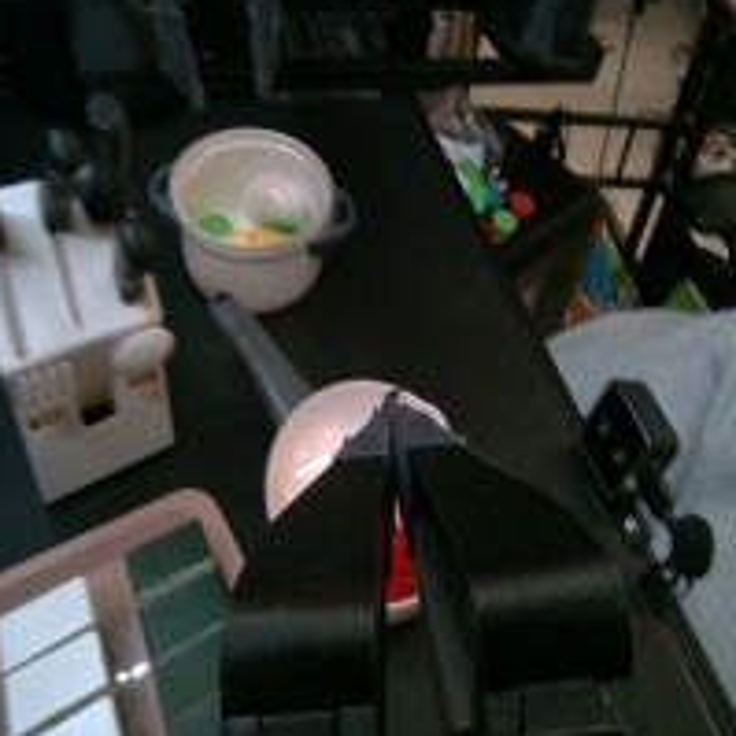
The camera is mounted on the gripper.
What's the straight distance from the pan near <319, 445> over to pixel <652, 478>? [cm] Tell me briefly.
21.0 centimeters or so.
What distance is there between pixel <245, 512> and pixel <645, 464>? [cm] Tell me briefly.
About 24.8 centimeters apart.
checking depth order, pixel <645, 464> or pixel <523, 364> nearer the camera? Tell me briefly.
Closer: pixel <645, 464>
Check: the pan near <319, 445> nearer than 77 centimeters to camera? Answer yes or no.
yes
